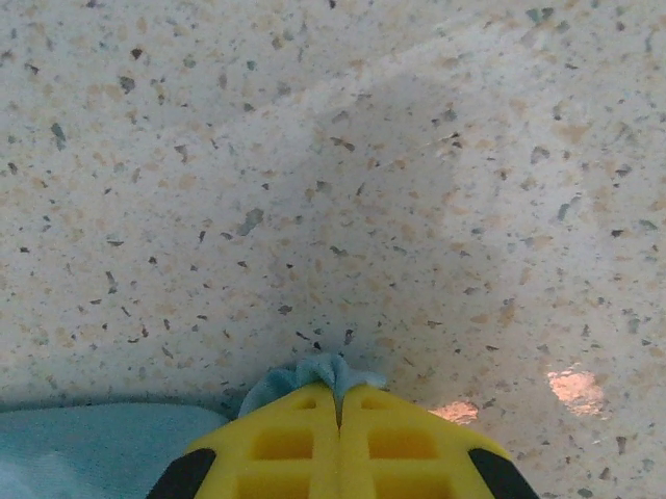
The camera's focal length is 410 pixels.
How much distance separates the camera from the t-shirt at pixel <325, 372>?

about 8.9 cm

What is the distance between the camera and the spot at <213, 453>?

about 6.2 cm

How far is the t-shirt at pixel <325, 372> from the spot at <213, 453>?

about 3.2 cm

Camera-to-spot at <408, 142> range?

about 8.1 cm

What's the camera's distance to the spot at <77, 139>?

about 8.9 cm

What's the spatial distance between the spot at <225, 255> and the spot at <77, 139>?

about 4.1 cm

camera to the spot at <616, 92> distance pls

about 7.5 cm

